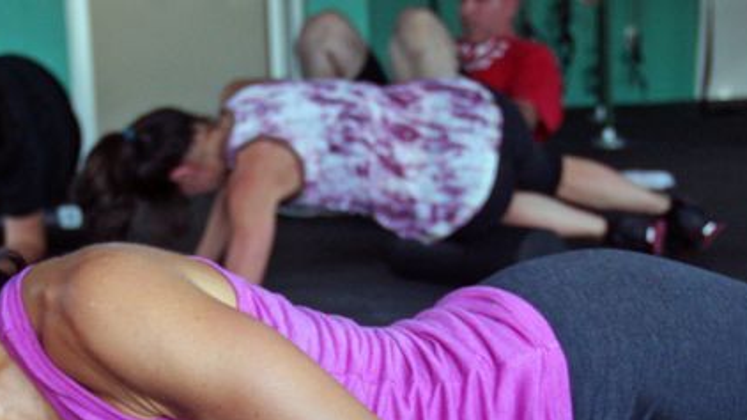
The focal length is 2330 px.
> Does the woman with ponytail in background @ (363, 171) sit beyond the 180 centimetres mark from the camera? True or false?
true
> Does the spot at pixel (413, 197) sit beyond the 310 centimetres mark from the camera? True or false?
true
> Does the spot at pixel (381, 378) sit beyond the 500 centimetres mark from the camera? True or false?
false
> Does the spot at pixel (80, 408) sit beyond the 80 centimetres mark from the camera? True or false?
true
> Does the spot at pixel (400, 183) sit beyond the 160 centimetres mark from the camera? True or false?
true
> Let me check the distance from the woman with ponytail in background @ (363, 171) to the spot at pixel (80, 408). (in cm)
218.6
